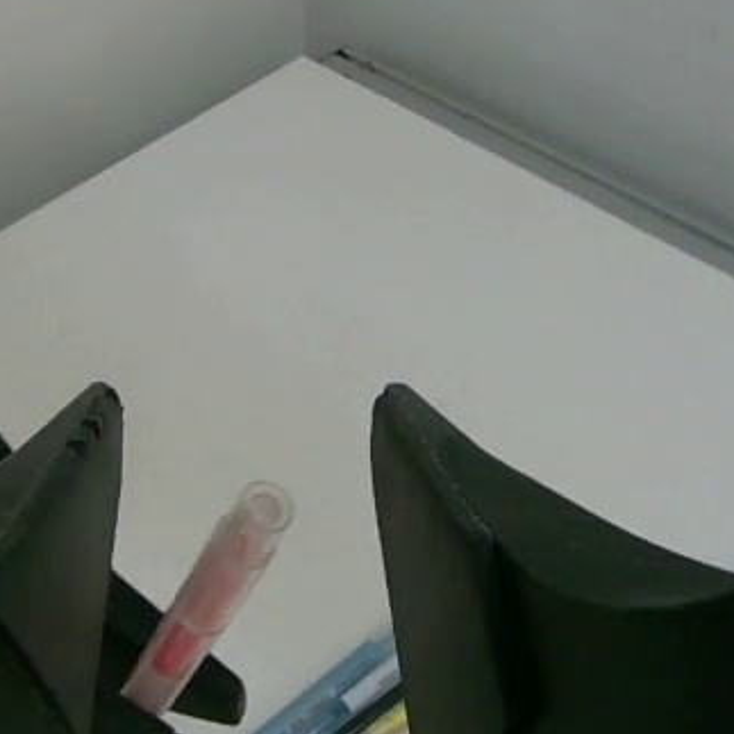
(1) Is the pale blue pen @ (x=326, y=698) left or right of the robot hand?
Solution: Easy: right.
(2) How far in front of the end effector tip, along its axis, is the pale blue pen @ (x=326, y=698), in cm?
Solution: Approx. 4.7 centimeters.
